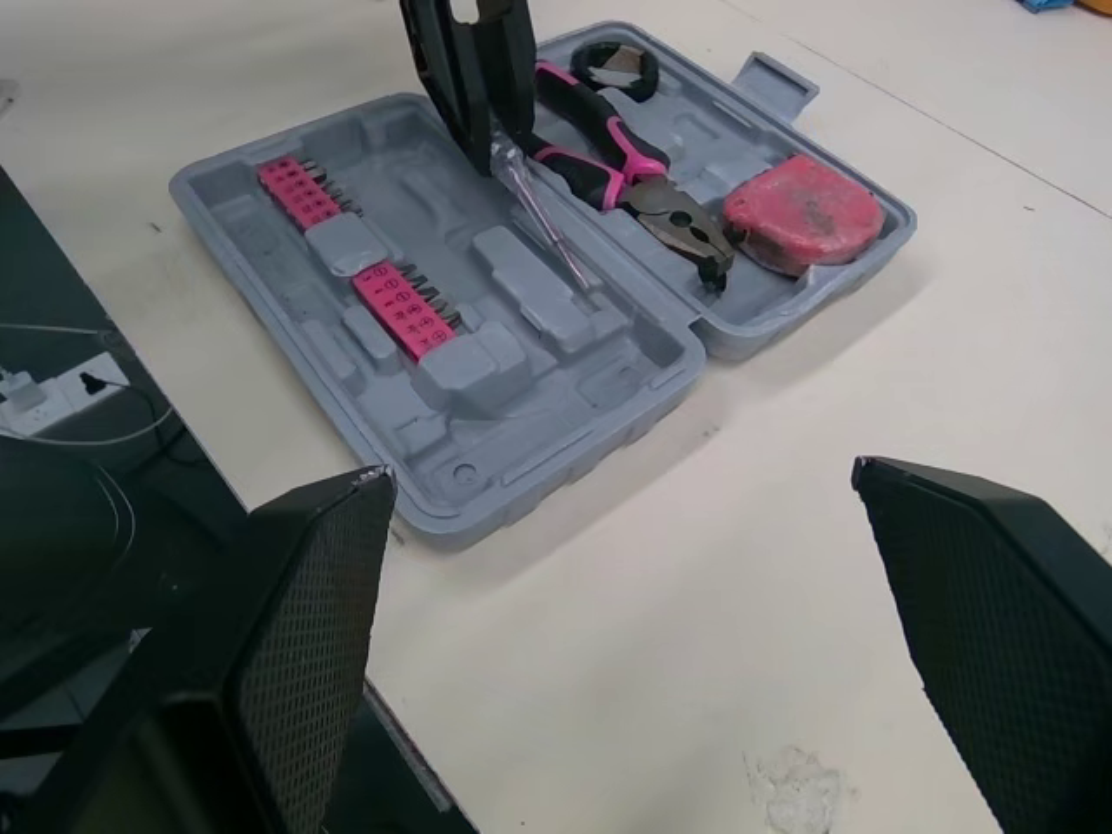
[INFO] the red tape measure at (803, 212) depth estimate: 28.5 cm.
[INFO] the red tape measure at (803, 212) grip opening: 6.1 cm.
